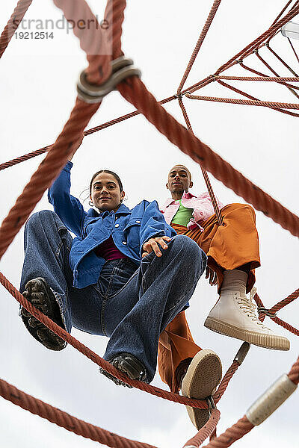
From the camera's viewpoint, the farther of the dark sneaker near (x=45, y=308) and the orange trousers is the orange trousers.
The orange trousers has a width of 0.36 m.
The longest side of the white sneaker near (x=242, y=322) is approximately 0.30 m.
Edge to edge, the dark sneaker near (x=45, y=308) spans 0.12 m.
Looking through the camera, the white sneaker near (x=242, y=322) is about 2.90 m away.
